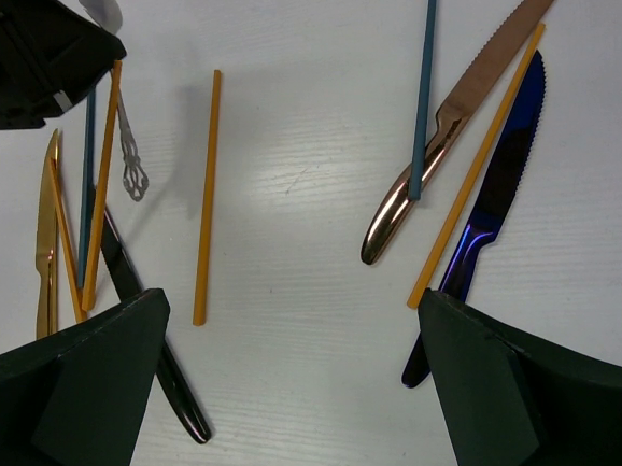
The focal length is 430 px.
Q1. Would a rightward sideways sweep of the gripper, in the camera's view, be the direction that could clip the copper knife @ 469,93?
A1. yes

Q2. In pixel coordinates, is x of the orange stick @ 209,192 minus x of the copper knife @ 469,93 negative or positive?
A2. negative

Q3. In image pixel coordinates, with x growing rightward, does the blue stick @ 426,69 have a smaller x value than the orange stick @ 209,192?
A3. no

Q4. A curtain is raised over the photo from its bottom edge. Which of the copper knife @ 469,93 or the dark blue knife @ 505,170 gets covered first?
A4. the dark blue knife

